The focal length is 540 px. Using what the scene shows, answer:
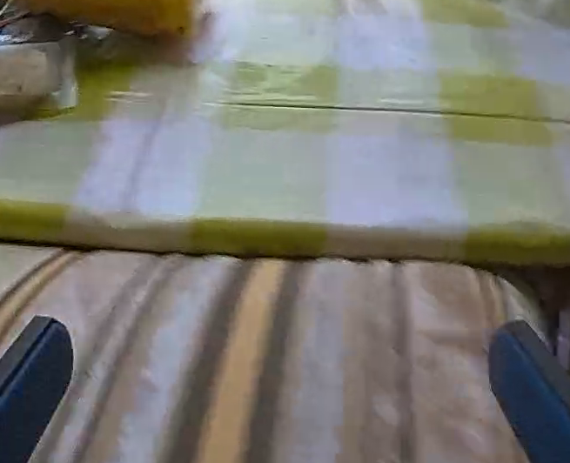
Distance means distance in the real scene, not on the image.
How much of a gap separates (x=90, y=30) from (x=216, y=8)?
84 millimetres

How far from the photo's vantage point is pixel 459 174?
0.767 ft

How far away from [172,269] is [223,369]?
5.9 centimetres

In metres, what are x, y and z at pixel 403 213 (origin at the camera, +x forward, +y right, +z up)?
(0.220, 0.049, 0.007)

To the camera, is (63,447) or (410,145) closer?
(63,447)

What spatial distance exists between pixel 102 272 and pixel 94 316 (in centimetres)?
2.9

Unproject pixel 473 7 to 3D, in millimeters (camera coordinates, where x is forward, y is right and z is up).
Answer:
(326, 130, 150)

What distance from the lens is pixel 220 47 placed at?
301 mm

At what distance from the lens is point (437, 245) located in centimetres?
21.3

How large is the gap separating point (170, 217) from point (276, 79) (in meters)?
0.10

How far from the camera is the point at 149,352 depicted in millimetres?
157

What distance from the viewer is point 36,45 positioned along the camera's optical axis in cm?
27.0

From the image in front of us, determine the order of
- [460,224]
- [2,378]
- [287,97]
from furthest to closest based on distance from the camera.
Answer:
[287,97], [460,224], [2,378]

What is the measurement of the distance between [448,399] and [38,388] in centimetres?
11.0

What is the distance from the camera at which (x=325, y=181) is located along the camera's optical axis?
233mm

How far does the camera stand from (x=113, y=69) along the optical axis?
29.0 centimetres

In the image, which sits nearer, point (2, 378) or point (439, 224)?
point (2, 378)

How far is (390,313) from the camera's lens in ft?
0.57

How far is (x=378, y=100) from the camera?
0.27 metres

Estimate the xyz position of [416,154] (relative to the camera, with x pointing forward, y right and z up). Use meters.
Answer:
(0.242, 0.061, 0.035)

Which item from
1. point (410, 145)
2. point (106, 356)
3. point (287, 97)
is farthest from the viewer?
point (287, 97)

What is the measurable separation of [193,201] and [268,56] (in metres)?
0.11

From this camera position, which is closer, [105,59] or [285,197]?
[285,197]
